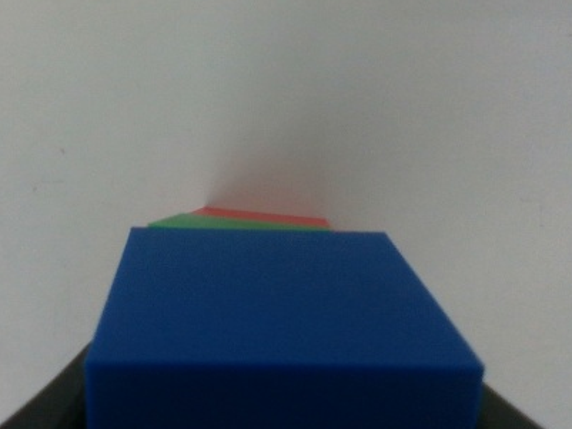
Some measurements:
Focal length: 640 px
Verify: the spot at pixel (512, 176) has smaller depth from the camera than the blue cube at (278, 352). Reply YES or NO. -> NO
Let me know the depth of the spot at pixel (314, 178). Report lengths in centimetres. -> 25.8 cm
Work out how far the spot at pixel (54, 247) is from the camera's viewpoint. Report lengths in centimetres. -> 25.4 cm
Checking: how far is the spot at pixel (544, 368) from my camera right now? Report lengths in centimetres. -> 26.3 cm
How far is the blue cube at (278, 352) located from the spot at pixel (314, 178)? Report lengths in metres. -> 0.167 m
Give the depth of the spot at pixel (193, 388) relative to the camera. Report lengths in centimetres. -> 9.1 cm
